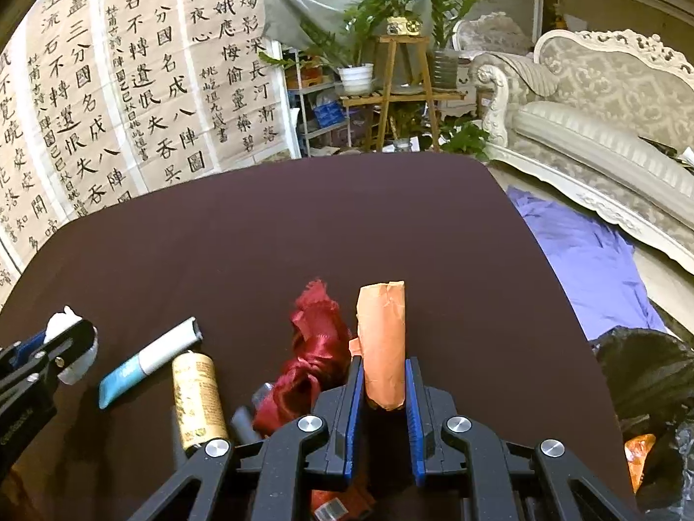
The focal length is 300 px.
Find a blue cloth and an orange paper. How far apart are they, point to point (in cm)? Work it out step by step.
Blue cloth: pixel (591, 261), depth ≈ 106.8 cm
Orange paper: pixel (381, 304), depth ≈ 12.0 cm
Gap in the image plane ≈ 87.9 cm
Depth gap = 106.8 − 12.0 = 94.8 cm
Total distance = √(gap in the image plane² + depth gap²) = √(87.9² + 94.8²) = 129.3 cm
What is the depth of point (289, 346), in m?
0.156
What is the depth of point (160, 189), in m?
0.314
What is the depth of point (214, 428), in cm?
10.6
